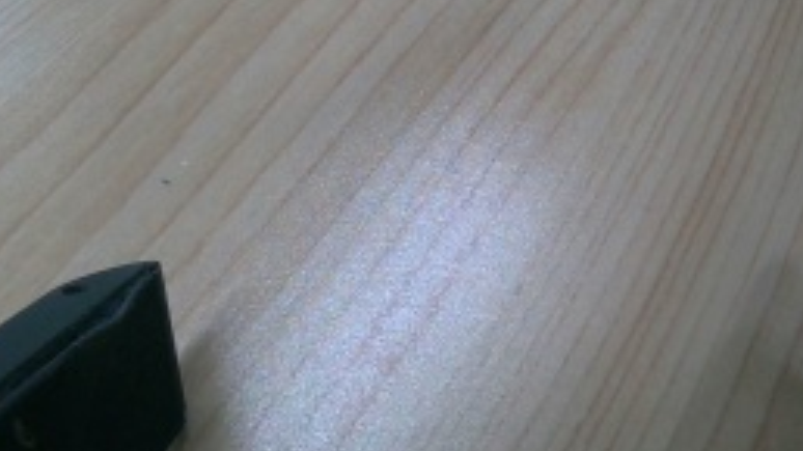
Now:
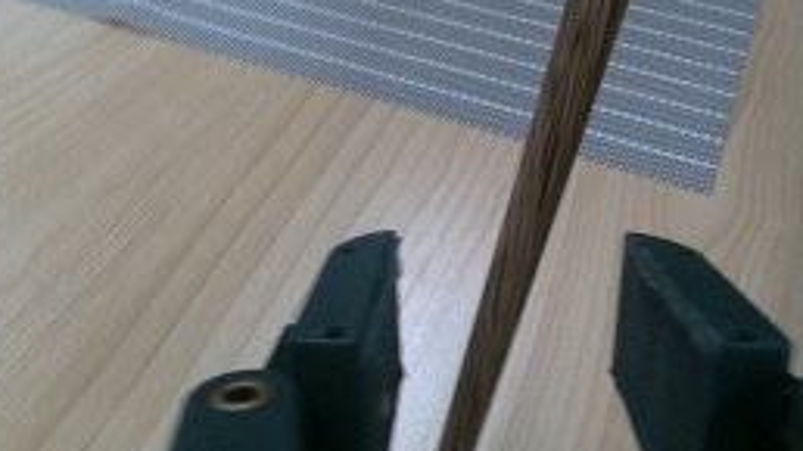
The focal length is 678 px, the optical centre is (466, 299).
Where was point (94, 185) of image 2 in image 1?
out of view
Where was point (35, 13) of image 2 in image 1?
out of view
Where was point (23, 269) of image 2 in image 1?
out of view
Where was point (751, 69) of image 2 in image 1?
out of view
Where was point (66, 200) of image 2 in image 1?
out of view
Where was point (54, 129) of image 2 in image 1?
out of view
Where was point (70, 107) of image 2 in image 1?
out of view
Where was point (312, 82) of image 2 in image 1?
out of view
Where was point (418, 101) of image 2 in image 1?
out of view
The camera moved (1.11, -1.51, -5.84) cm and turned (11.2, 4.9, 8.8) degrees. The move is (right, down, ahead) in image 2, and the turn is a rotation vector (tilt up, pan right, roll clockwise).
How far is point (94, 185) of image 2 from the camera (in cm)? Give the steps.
Same point in image 1: out of view, so can't triangulate
Depth ≈ 20.4 cm
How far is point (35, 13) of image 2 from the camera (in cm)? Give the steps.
Same point in image 1: out of view, so can't triangulate
Depth ≈ 25.2 cm
